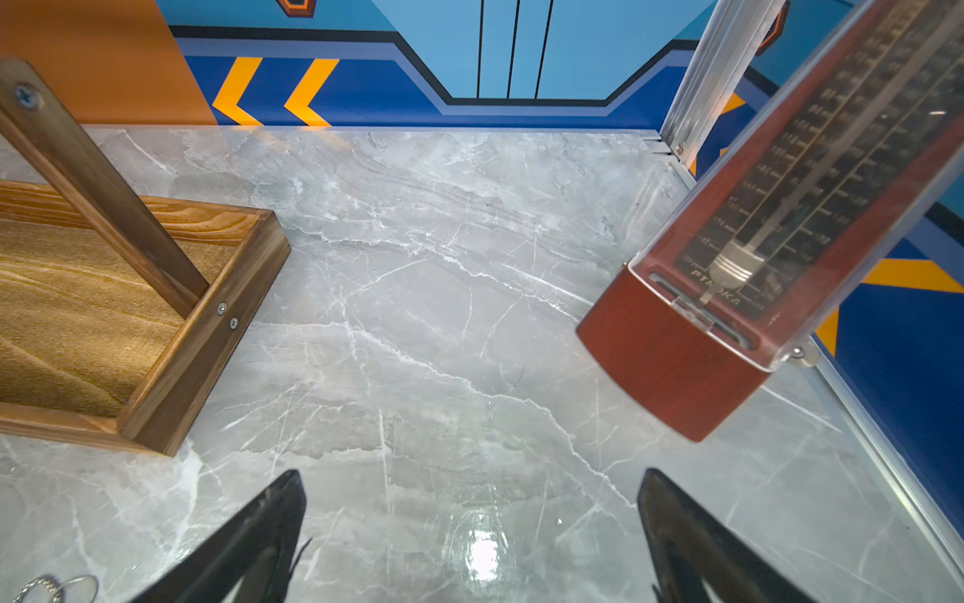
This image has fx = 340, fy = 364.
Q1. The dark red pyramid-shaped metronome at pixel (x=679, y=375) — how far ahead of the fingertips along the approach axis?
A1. Approximately 3.2 in.

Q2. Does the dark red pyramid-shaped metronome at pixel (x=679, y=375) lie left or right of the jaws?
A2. Right, judging by the image.

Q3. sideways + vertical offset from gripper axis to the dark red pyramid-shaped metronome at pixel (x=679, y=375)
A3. The gripper should go 4.3 in to the right and 1.1 in down.

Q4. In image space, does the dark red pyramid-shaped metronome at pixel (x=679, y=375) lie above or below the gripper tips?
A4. The dark red pyramid-shaped metronome at pixel (x=679, y=375) appears above the gripper tips in the photo.

